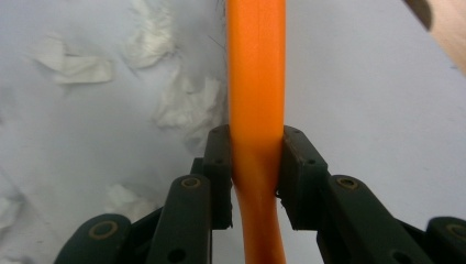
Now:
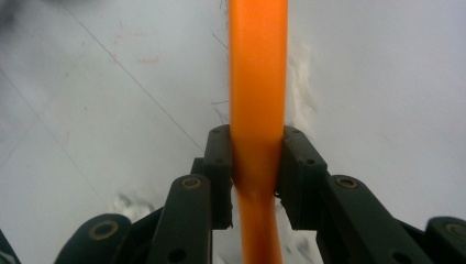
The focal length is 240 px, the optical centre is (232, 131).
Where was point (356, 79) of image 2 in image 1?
[113, 54]
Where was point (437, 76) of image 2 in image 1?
[175, 65]
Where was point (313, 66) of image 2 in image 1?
[78, 33]
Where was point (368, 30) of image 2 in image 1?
[131, 13]
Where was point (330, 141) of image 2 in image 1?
[79, 105]
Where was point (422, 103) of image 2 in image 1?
[160, 85]
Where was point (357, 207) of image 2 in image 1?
on the gripper
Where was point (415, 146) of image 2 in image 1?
[149, 120]
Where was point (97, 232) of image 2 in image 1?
on the gripper
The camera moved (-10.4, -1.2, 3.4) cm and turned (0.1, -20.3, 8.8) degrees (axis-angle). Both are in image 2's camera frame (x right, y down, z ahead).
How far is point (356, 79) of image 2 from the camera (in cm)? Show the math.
Match in image 1: (113, 54)
Lens distortion: small
Without the rotation = (113, 54) rotated by (-0.1, 20.3, -8.8) degrees = (197, 74)
Parallax in x = 197 - 356 = -159 px
Pixels from centre = 197 - 232 = -35 px
Depth = (focal length · move right - pixels from centre · move ahead) / parallax = (240 · (-10.4) - (-35) · 3.4) / (-159) = (-2496 - (-119)) / (-159) = -2377 / (-159) = 14.9 cm
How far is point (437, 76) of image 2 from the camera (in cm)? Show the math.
Match in image 1: (175, 65)
Lens distortion: small
Without the rotation = (175, 65) rotated by (-0.1, 20.3, -8.8) degrees = (252, 70)
Parallax in x = 252 - 437 = -185 px
Pixels from centre = 252 - 232 = 20 px
Depth = (focal length · move right - pixels from centre · move ahead) / parallax = (240 · (-10.4) - 20 · 3.4) / (-185) = (-2496 - 68) / (-185) = -2564 / (-185) = 13.9 cm
